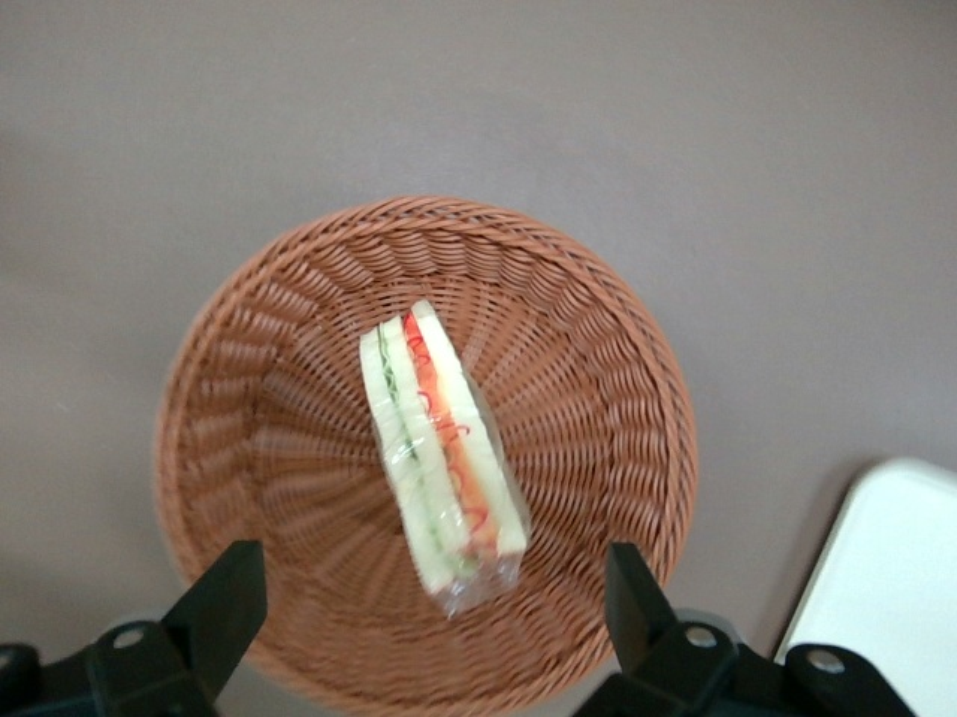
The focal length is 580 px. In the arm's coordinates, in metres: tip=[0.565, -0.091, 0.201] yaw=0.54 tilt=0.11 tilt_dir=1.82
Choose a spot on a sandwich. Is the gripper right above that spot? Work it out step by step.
Sandwich: pixel (441, 456)
Where the gripper would land: (447, 469)
Error right in the picture ≈ -0.003 m
Error up in the picture ≈ 0.005 m
Picture right, in the arm's axes = (cos(yaw), sin(yaw)) = (cos(0.54), sin(0.54)) = (0.858, 0.514)
Picture up, in the arm's axes = (-sin(yaw), cos(yaw)) = (-0.514, 0.858)
Move = error right · picture right + error up · picture up = -0.003 · (0.858, 0.514) + 0.005 · (-0.514, 0.858) = (-0.005, 0.003) m
New position = tip + move = (0.565, -0.091) + (-0.005, 0.003) = (0.560, -0.088) m
Length of the move = √((-0.005)² + 0.003²) = 0.006 m
Lined up (within 0.02 m)? 0.006 < 0.02, so yes
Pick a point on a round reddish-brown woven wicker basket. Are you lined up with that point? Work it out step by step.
Round reddish-brown woven wicker basket: pixel (598, 359)
Where the gripper would land: (447, 469)
Error right in the picture ≈ 0.087 m
Error up in the picture ≈ 0.044 m
Picture right, in the arm's axes = (cos(yaw), sin(yaw)) = (cos(0.54), sin(0.54)) = (0.858, 0.514)
Picture up, in the arm's axes = (-sin(yaw), cos(yaw)) = (-0.514, 0.858)
Move = error right · picture right + error up · picture up = 0.087 · (0.858, 0.514) + 0.044 · (-0.514, 0.858) = (0.052, 0.082) m
New position = tip + move = (0.565, -0.091) + (0.052, 0.082) = (0.617, -0.009) m
Length of the move = √(0.052² + 0.082²) = 0.097 m
Lined up (within 0.02 m)? 0.097 ≥ 0.02, so no
